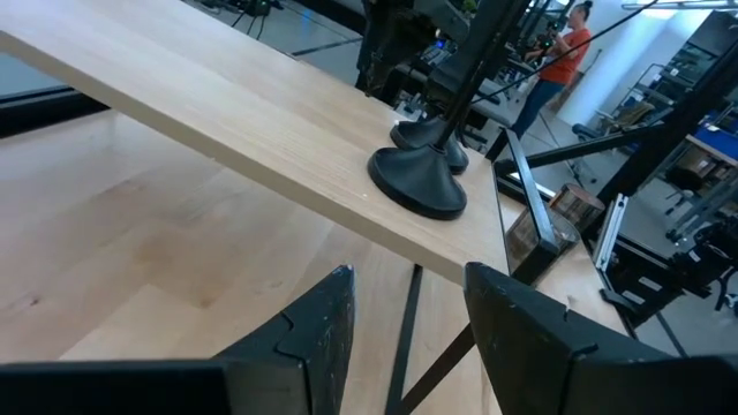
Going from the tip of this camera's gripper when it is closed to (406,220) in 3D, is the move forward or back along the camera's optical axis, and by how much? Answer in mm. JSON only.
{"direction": "forward", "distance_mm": 92}

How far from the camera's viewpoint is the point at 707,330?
2.780 metres

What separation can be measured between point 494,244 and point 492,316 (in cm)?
14.4

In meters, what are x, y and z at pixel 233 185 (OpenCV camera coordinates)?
(-0.151, -0.029, 0.406)

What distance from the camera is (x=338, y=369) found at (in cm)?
8.1

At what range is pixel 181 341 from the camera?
251 millimetres

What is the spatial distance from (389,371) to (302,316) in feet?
0.835

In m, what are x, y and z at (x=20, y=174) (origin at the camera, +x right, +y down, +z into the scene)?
(-0.288, -0.030, 0.302)

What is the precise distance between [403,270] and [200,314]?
21.4 centimetres

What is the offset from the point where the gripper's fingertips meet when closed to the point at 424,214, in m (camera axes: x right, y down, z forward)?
(0.020, -0.017, 0.103)

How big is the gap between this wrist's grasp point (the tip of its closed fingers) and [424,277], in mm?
319

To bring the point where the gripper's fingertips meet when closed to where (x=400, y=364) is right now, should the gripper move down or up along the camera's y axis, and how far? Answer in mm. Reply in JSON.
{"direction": "down", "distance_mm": 109}

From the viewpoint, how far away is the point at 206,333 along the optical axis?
0.263 meters

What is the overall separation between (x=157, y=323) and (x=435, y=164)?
0.214m

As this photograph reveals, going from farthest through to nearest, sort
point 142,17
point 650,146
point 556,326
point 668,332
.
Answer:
point 668,332 → point 650,146 → point 142,17 → point 556,326

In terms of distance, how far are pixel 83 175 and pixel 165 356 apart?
19.9 cm

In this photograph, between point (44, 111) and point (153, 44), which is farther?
point (44, 111)

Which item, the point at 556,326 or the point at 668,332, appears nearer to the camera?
the point at 556,326

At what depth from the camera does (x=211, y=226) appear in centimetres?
34.5

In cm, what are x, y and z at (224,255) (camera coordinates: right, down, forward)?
(-12.9, 3.8, 32.5)

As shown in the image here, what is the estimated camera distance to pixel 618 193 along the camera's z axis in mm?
696

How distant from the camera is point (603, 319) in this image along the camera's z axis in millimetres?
514

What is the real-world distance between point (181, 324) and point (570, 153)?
0.687m

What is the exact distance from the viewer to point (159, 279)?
0.280 meters

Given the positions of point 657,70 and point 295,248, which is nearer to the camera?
point 295,248

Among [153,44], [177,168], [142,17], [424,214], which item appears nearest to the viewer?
[424,214]

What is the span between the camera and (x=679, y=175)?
513.6 centimetres
